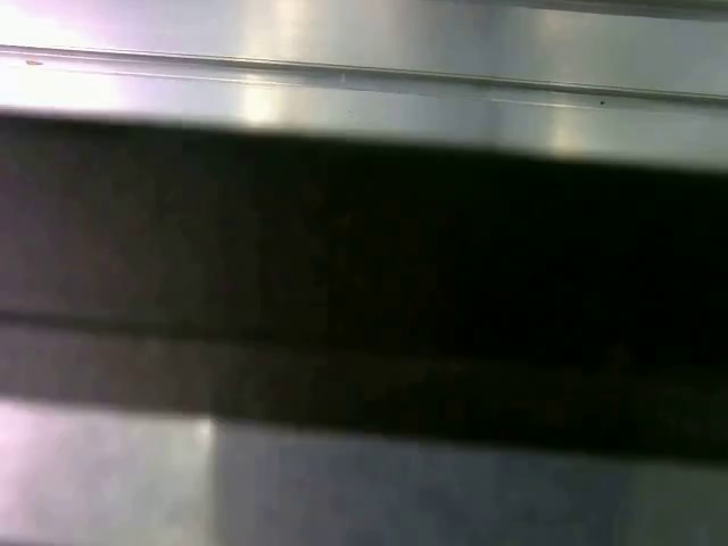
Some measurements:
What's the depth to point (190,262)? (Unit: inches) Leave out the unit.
7.0

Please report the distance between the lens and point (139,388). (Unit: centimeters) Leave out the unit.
17.7

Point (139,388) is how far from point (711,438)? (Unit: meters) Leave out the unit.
0.223

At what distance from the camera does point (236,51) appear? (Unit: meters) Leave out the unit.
0.195

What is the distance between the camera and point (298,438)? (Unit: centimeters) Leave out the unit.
17.4

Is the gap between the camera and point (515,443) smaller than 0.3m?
Yes

